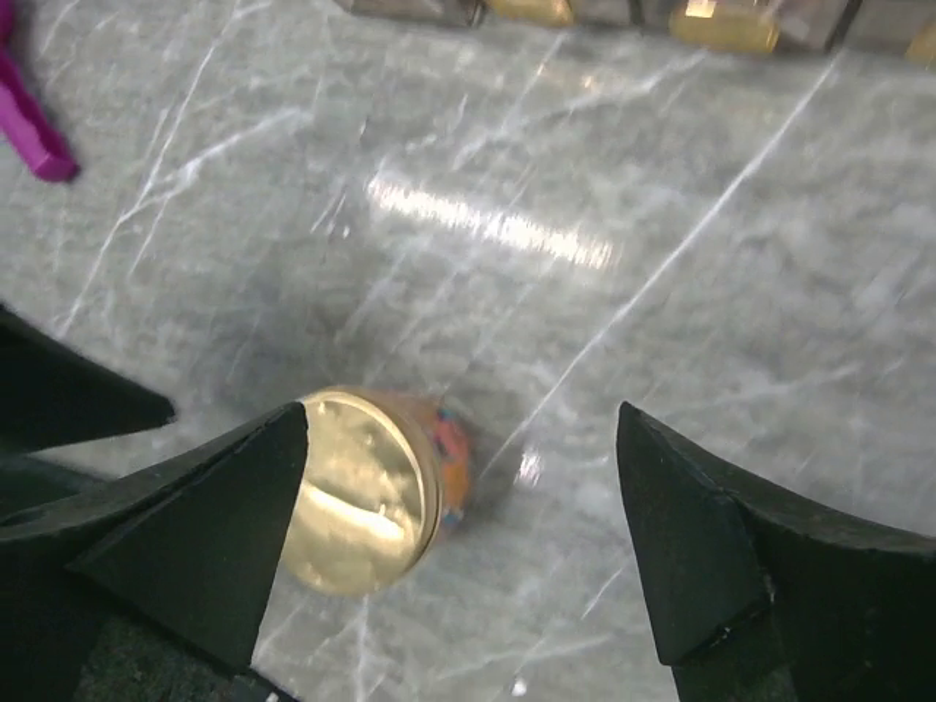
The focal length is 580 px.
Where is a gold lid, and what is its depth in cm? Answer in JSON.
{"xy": [366, 515], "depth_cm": 22.5}
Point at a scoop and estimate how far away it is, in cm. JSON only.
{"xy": [37, 142], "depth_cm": 36.6}
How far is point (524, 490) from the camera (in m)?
0.273
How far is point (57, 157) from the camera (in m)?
0.371
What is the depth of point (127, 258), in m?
0.367
